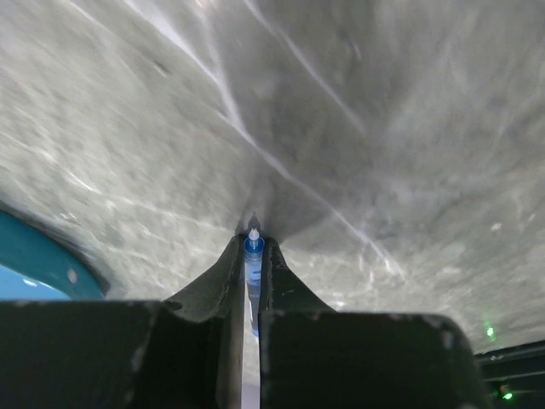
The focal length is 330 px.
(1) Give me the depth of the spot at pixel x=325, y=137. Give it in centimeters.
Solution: 10.1 cm.
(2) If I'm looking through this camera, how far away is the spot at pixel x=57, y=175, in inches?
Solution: 5.2 in.
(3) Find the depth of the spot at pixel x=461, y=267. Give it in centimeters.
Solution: 14.7 cm.
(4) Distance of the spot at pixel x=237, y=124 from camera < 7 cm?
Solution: No.
